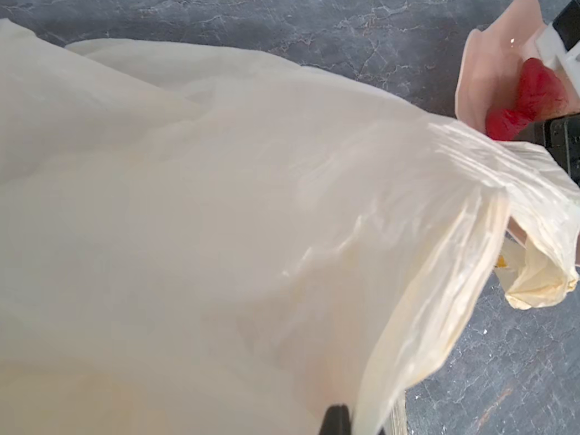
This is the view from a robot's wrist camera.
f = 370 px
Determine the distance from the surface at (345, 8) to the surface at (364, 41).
About 3.4 centimeters.
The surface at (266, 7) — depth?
About 32.8 centimeters.
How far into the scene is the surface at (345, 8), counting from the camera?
About 35.1 centimeters.
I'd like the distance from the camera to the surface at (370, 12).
About 35.9 centimeters.
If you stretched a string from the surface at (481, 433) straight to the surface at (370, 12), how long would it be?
About 38.7 centimeters.
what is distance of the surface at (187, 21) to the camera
About 30.7 centimeters.
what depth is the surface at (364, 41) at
About 35.1 centimeters.
